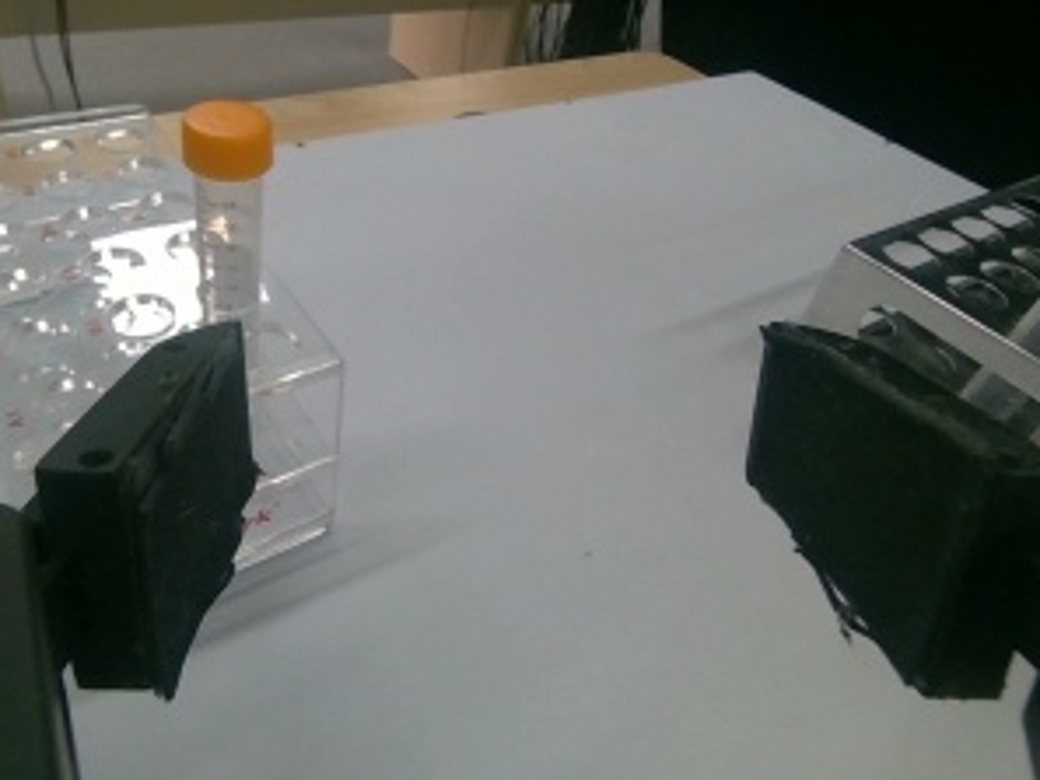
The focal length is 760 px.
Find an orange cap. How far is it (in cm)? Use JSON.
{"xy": [225, 124], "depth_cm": 17.5}
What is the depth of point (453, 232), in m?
0.376
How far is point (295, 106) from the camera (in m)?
0.509
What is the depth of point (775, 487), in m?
0.093
